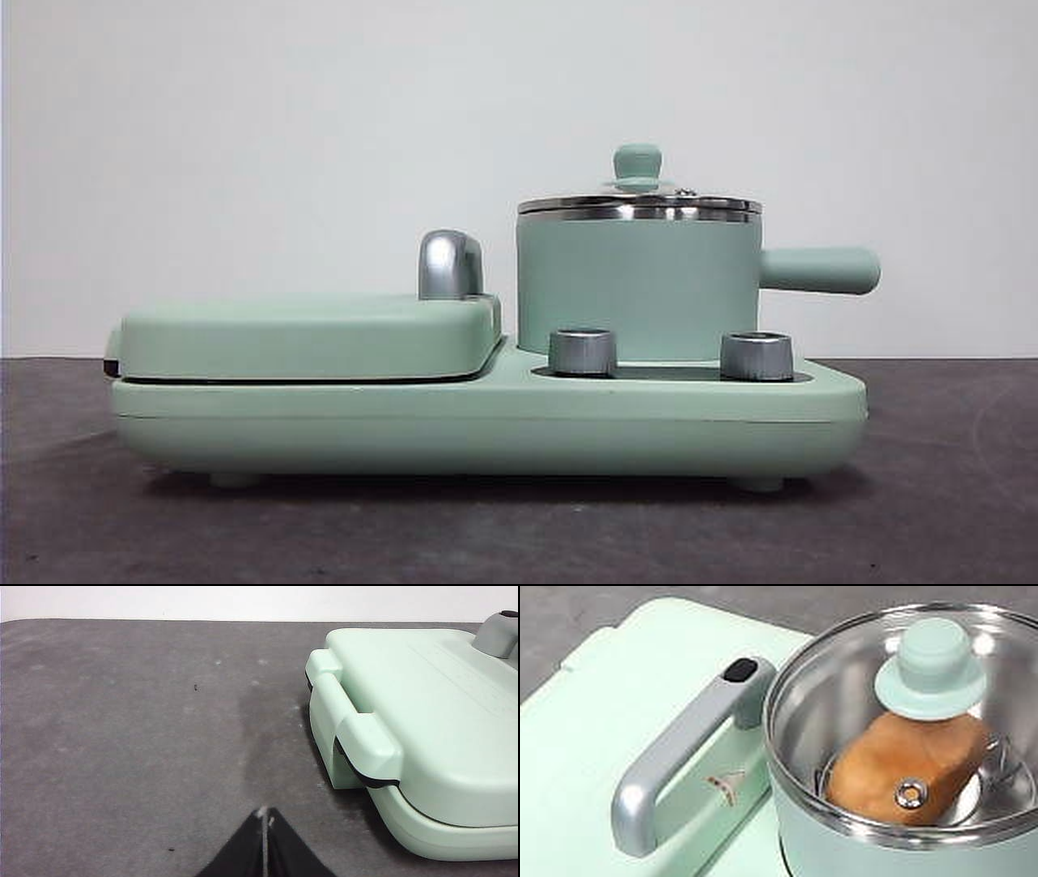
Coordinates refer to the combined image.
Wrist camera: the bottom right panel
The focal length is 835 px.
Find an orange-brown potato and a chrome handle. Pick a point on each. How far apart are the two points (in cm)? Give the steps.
Orange-brown potato: at (906, 768), depth ≈ 38.9 cm
Chrome handle: at (684, 751), depth ≈ 44.8 cm
Offset in the image plane ≈ 10.3 cm
Depth offset = 44.8 - 38.9 = 5.9 cm
Straight-line distance = sqrt(offset in the image plane^2 + depth offset^2) = sqrt(10.3^2 + 5.9^2) = 11.9 cm
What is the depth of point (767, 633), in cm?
55.1
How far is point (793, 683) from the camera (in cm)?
43.6
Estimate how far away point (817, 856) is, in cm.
41.0
